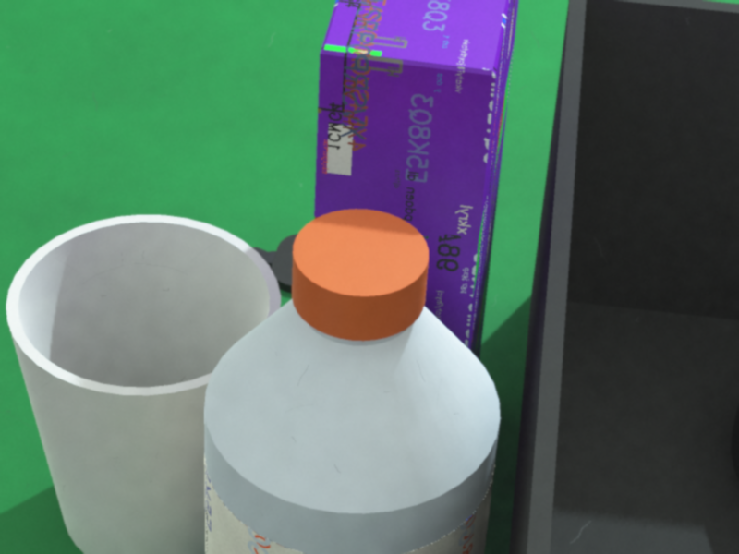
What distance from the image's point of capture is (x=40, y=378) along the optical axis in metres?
0.532

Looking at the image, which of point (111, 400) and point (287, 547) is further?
point (111, 400)

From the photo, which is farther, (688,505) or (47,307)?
(688,505)

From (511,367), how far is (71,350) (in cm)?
14.8

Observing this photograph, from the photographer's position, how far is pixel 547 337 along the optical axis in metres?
0.486

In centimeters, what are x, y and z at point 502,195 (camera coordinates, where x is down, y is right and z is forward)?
(-2.9, 4.6, 72.1)

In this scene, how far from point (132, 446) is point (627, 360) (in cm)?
18.6

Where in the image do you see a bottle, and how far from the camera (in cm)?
[350, 410], 45.5 cm

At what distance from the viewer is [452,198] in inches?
19.25

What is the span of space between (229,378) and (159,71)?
0.311 metres

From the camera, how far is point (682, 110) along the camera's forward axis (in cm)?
62.0

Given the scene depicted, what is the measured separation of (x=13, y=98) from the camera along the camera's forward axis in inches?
29.57

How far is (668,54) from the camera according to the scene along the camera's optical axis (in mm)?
608

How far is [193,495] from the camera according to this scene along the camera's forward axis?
0.559 m

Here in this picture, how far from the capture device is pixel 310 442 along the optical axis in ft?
1.501

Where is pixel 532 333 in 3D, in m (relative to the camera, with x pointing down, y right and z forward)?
(0.017, 0.048, 0.601)

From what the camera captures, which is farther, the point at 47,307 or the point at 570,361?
the point at 570,361

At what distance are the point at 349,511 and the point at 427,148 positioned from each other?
0.286 feet
